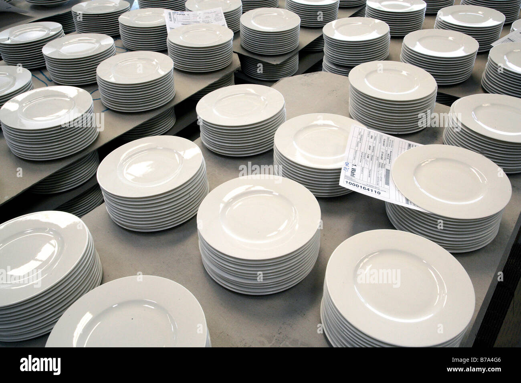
How far off is the stack of white plates near (133, 315) from whoever took this picture (centimeters)?
Answer: 97.9cm
How far off is the paper label tag near (374, 164) from whoever took this picture (centimeters)?
Answer: 126.2cm
How far off is point (353, 291) from whoever took this picture (centimeters)?
Answer: 98.7cm
How far off is point (432, 61) from whoever took this picture (centimeters)?
Answer: 163.0cm
How far off is point (257, 286) from whoever took this picture (centimeters)?
Answer: 107.0cm
How far off is point (59, 221) from whoever took this picture (centimeters)?
Answer: 112.1cm
distance point (432, 61) and the paper label tag near (374, 164)
Use centimeters.
Answer: 54.0cm
how far between the stack of white plates near (133, 315) and point (353, 291)
Use centimeters.
Answer: 38.2cm
